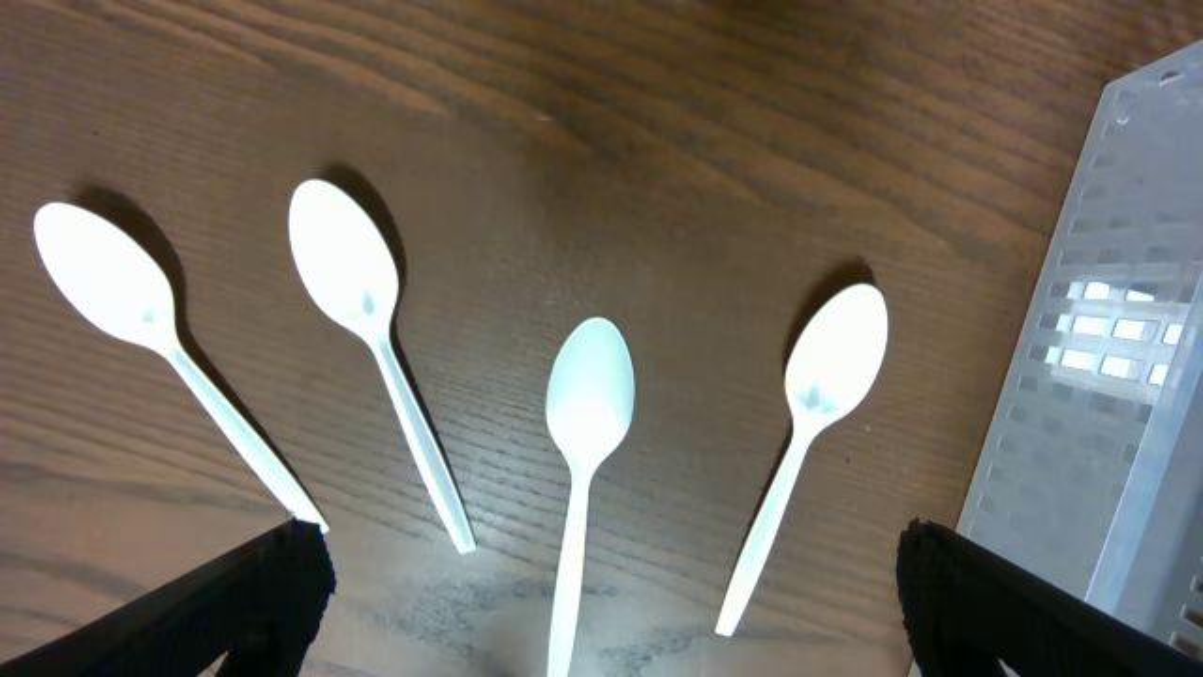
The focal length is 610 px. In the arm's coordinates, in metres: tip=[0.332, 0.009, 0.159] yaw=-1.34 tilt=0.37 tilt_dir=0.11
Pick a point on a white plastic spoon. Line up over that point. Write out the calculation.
White plastic spoon: at (591, 386)
Where the gripper would land: (586, 386)
Offset right in the picture ≈ 0.002 m
Offset up in the picture ≈ 0.000 m
Picture right, in the arm's axes = (cos(yaw), sin(yaw)) = (cos(-1.34), sin(-1.34)) = (0.229, -0.973)
Picture up, in the arm's axes = (-sin(yaw), cos(yaw)) = (0.973, 0.229)
Move = offset right × picture right + offset up × picture up = 0.002 × (0.229, -0.973) + 0.000 × (0.973, 0.229) = (0.000, -0.002) m
New position = tip + move = (0.332, 0.009) + (0.000, -0.002) = (0.332, 0.007) m
Distance to move = √(0.000² + (-0.002)²) = 0.002 m
Lined up before the move (within 0.02 m)? 0.002 < 0.02, so yes
